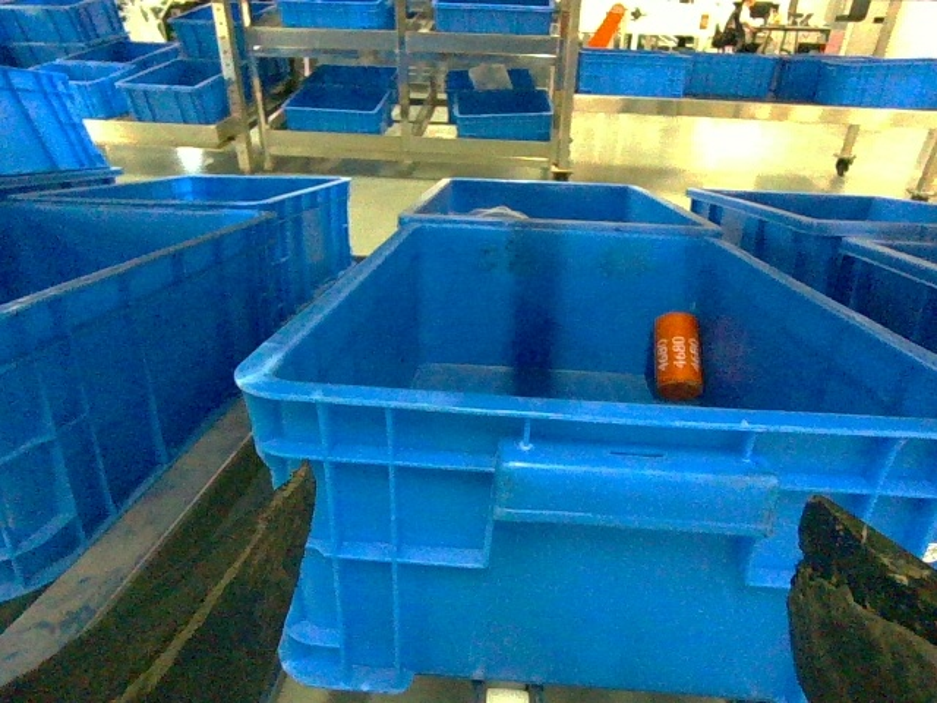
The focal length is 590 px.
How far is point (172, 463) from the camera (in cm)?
45.4
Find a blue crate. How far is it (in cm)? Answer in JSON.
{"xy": [519, 504], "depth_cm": 21.9}
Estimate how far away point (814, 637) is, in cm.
8.6
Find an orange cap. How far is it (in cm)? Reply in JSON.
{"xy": [678, 362], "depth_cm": 56.7}
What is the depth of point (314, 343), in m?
0.296
